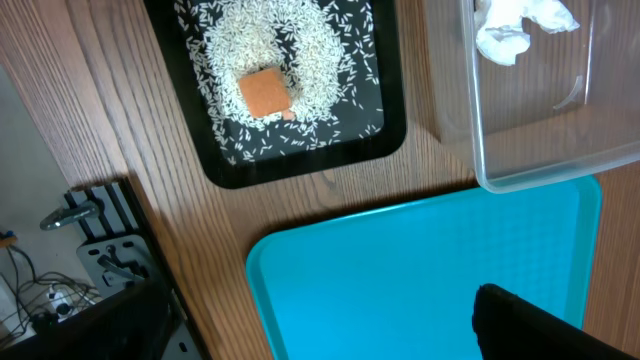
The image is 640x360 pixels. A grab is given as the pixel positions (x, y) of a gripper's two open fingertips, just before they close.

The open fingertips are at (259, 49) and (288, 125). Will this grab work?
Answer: Yes

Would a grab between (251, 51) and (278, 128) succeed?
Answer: Yes

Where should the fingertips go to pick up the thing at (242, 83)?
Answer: [[237, 103], [296, 80]]

